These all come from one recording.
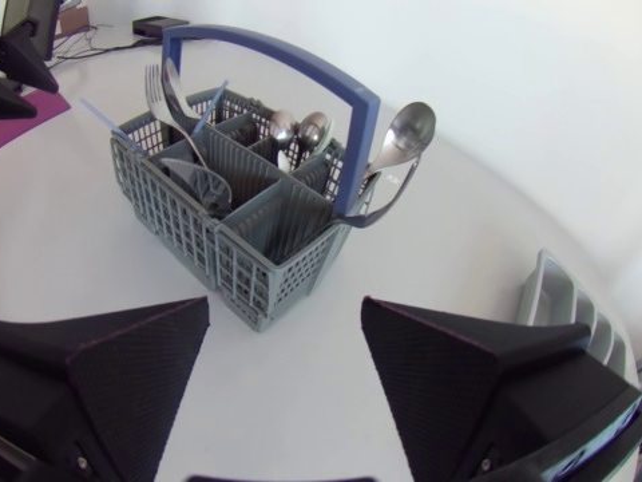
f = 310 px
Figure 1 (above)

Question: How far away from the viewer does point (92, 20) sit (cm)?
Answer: 116.7 cm

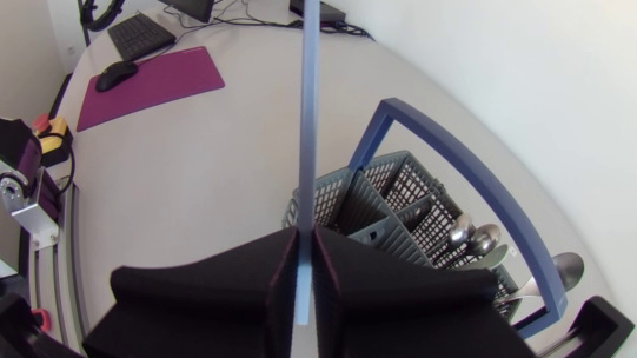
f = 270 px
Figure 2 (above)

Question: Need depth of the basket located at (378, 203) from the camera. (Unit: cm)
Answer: 25.3 cm

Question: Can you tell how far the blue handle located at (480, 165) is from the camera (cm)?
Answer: 14.9 cm

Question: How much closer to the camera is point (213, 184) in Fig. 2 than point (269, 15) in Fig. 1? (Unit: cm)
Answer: 31.5 cm

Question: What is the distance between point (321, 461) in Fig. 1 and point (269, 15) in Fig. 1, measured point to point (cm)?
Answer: 96.3 cm

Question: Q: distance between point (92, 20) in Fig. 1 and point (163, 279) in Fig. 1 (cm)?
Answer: 217.4 cm

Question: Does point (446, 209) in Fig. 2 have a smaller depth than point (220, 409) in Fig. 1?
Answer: no

